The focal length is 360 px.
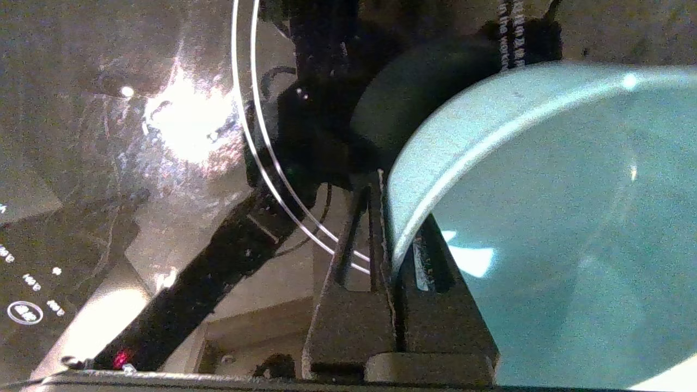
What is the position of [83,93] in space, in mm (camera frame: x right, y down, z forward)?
(-83, -34, 109)

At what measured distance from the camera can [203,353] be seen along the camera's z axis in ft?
0.547

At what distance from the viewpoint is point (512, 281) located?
168mm

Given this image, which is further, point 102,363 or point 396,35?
point 102,363

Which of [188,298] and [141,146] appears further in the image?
[188,298]

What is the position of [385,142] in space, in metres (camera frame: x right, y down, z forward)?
(0.013, -0.022, 0.130)

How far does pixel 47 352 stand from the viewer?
6.13 inches

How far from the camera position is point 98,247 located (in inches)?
5.31

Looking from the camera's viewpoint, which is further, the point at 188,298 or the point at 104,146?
the point at 188,298

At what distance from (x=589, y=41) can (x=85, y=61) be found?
0.170m

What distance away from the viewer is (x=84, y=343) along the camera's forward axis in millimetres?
156

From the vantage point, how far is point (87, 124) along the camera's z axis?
0.114 meters

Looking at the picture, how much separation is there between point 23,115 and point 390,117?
11.9 cm

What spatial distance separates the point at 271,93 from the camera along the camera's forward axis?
117mm

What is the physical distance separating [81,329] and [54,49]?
11.5 cm

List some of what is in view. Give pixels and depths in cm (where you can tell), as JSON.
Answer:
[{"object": "light blue bowl", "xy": [545, 228]}, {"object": "black cooktop", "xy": [109, 163], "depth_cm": 12.0}]

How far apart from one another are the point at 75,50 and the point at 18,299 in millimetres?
106

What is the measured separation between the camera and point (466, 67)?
12.1 centimetres
